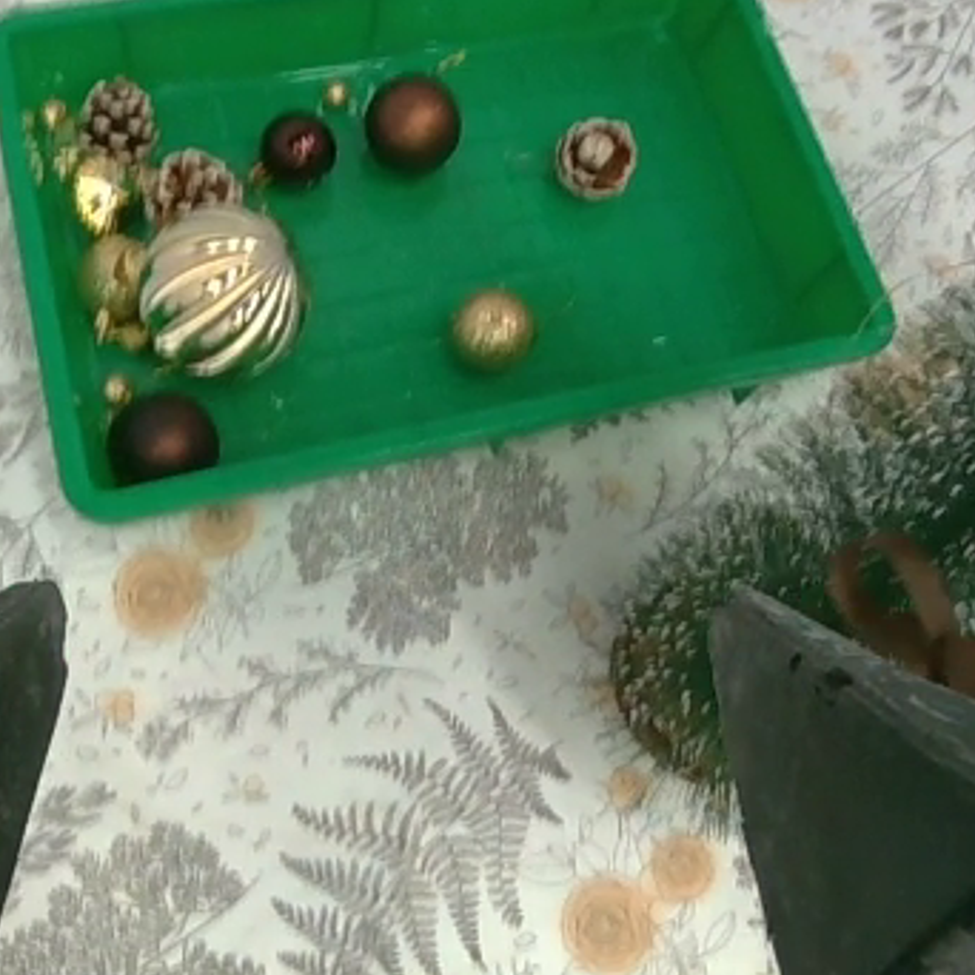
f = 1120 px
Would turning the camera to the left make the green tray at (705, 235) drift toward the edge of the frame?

Yes.

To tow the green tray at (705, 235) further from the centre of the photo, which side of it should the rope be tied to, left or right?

Right.

